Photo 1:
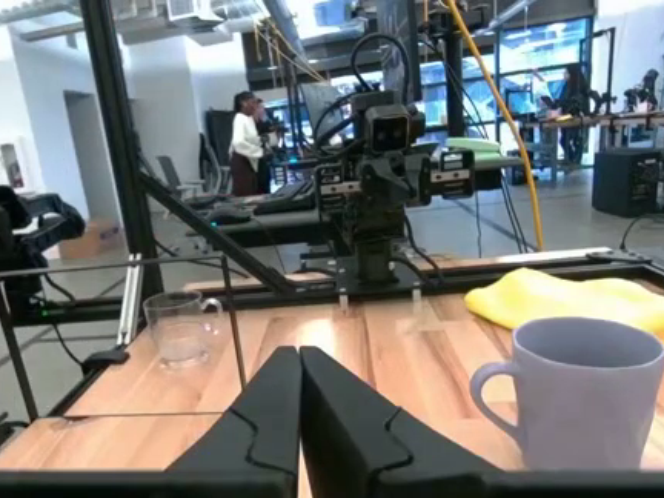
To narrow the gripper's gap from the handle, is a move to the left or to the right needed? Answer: Right.
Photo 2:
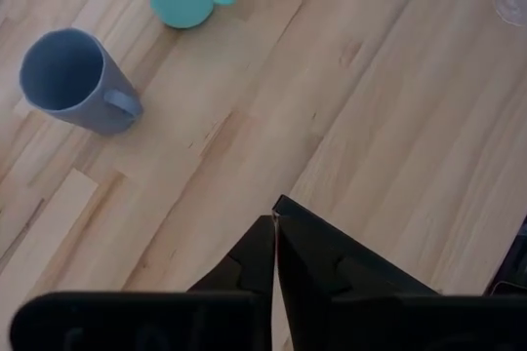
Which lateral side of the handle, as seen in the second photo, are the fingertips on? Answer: Right.
